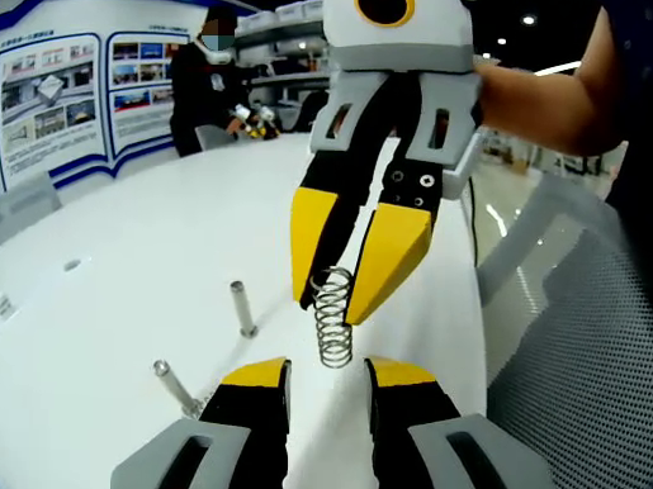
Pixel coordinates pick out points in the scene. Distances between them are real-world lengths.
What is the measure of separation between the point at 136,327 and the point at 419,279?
330mm

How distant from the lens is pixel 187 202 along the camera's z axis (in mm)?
556

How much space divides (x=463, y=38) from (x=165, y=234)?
483 mm

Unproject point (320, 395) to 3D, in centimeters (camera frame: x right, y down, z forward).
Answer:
(-0.4, 11.6, 18.3)

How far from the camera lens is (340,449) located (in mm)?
143

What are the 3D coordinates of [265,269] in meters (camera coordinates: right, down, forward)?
(-0.076, 0.031, 0.332)

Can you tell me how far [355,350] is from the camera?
8.79 inches

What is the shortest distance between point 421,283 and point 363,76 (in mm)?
245

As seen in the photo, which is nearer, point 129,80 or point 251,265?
point 251,265

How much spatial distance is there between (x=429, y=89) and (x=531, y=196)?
253 millimetres

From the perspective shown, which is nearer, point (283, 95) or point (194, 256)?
point (194, 256)

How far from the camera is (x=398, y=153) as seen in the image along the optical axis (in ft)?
0.340

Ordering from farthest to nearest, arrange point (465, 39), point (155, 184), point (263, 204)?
1. point (155, 184)
2. point (263, 204)
3. point (465, 39)

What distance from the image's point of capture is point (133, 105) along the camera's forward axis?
5.350ft

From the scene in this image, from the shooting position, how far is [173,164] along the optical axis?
100.5cm

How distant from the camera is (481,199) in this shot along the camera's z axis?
270.6 cm

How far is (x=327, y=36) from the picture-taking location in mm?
111
